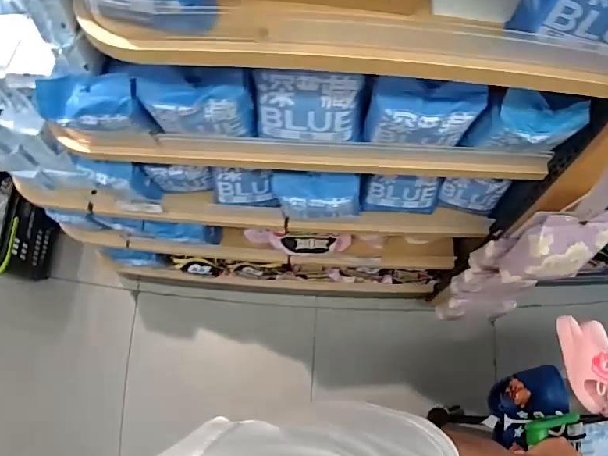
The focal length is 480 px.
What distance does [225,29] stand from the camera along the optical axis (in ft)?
1.404

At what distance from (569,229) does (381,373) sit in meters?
0.937

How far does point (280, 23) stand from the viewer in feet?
1.372

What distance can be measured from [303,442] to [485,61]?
412mm

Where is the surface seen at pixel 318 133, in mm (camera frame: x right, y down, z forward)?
(20, -129, 648)

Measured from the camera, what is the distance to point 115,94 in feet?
1.817

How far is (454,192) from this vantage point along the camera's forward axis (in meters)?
0.884

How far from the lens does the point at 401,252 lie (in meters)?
1.232

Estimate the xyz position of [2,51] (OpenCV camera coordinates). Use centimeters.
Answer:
(-48.7, -26.2, 61.7)

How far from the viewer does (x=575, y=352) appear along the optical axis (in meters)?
0.762

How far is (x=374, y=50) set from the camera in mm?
465

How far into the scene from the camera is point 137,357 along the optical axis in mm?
1520

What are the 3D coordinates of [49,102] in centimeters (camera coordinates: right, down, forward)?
(-34.7, -15.9, 56.8)

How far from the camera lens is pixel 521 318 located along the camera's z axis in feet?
5.252
